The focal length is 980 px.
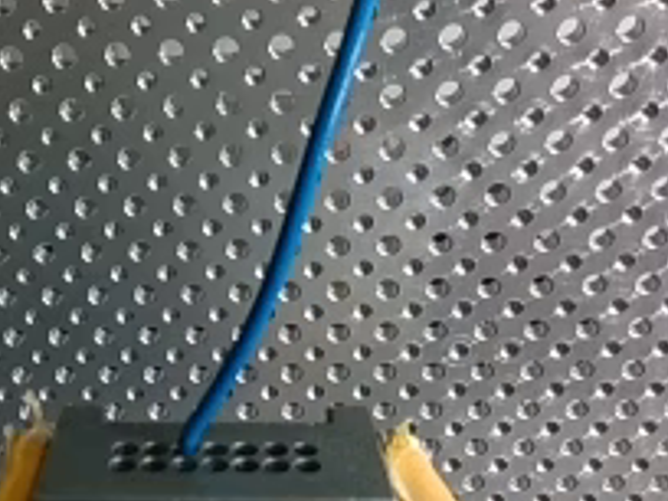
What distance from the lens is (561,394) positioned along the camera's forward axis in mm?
434

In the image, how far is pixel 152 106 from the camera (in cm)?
37.0

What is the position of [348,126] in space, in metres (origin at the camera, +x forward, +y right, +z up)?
(0.377, 0.005, 0.046)

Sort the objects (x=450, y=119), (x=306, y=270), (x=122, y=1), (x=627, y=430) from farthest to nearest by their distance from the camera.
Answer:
1. (x=627, y=430)
2. (x=306, y=270)
3. (x=450, y=119)
4. (x=122, y=1)

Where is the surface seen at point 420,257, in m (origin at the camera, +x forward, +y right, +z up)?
(0.402, 0.034, -0.003)

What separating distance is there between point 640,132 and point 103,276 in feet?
0.70

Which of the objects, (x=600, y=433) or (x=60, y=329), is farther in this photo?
(x=600, y=433)

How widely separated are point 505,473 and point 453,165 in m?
0.15

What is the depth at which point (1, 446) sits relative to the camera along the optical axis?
1.439ft

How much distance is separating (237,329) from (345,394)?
57mm

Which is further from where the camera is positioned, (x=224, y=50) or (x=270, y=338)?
(x=270, y=338)

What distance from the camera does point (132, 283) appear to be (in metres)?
0.40

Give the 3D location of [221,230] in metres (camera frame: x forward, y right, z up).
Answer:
(0.394, -0.045, 0.008)

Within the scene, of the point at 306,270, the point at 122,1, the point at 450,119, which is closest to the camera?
the point at 122,1

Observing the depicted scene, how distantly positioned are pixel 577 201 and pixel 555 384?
0.08 meters

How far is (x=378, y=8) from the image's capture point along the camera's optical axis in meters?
0.36

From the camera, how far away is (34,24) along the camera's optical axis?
359 mm

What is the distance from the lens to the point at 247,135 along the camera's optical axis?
377mm

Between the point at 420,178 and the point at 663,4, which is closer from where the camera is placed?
the point at 663,4

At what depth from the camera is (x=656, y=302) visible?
415mm

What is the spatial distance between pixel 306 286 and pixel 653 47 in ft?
0.50

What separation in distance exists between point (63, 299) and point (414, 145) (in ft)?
0.51

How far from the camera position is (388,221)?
15.53 inches
